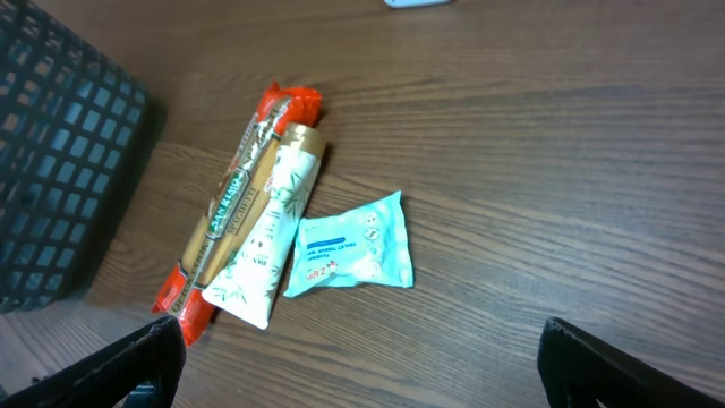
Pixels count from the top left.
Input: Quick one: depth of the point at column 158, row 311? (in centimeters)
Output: ~41.5 cm
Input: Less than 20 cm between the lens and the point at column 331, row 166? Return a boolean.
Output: False
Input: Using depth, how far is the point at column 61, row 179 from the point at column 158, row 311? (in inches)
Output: ~8.7 in
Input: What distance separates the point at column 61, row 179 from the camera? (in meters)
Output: ~0.465 m
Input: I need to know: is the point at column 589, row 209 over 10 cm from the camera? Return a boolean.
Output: True
